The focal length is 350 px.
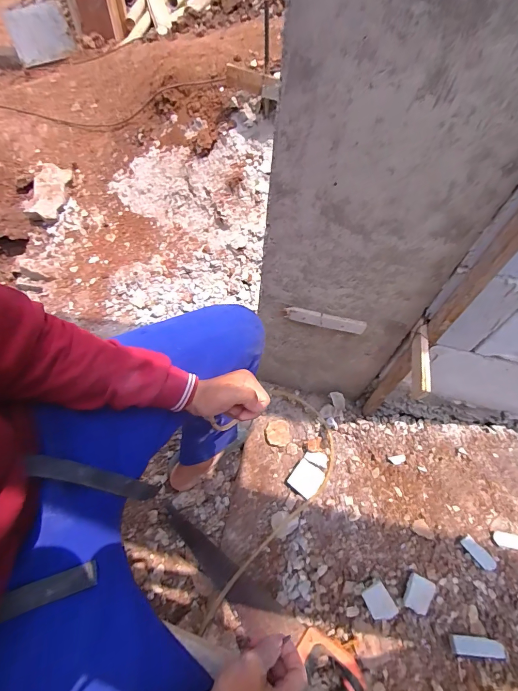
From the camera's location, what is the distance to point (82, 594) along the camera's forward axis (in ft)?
1.331

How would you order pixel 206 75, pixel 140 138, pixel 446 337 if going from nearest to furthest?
pixel 446 337, pixel 206 75, pixel 140 138

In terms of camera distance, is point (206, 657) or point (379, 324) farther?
point (379, 324)

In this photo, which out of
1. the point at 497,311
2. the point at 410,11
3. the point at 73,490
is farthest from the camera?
the point at 497,311

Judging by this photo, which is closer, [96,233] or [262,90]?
[262,90]

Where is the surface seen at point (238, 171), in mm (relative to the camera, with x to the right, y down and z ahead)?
(-68, -585, 1110)

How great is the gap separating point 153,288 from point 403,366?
82.4cm

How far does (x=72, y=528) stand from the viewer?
0.427 meters

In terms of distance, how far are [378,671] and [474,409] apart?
22.75 inches

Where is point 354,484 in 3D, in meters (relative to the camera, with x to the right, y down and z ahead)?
(0.237, 0.337, 0.881)

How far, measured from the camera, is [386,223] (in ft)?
1.589

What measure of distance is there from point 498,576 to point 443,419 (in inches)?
13.08

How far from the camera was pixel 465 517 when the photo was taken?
788mm

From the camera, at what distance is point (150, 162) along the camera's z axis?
120.2 cm

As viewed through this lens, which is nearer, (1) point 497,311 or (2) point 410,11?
(2) point 410,11

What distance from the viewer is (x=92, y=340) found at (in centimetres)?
43.0

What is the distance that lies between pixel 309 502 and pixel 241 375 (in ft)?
1.682

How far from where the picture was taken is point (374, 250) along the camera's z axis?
1.744 feet

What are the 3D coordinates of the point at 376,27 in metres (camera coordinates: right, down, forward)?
(0.112, -0.303, 0.307)

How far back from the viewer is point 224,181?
1136mm

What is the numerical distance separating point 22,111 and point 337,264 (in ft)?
5.291

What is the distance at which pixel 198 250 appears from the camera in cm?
117.2

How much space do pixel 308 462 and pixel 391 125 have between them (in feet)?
2.506
